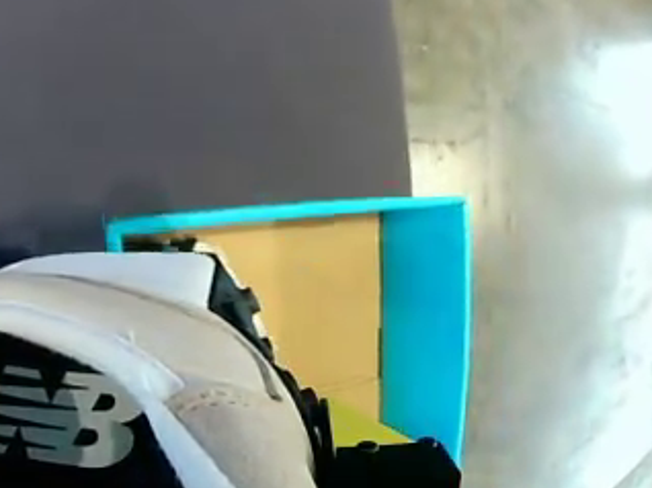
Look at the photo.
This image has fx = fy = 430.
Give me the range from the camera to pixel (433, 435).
approx. 433mm
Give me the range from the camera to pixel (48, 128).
approx. 343mm
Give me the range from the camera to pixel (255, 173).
approx. 438mm
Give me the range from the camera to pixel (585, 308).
approx. 2092mm
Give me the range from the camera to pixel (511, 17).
approx. 1689mm
